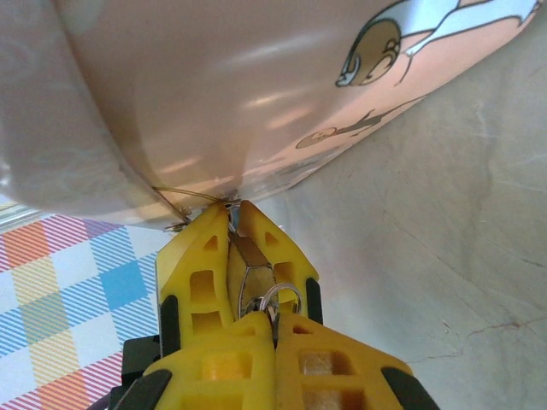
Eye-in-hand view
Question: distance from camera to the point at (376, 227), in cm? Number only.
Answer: 14.9

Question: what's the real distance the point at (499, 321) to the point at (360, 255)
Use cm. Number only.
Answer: 8.3

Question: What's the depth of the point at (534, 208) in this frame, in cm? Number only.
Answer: 7.5

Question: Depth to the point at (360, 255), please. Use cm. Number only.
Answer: 17.9

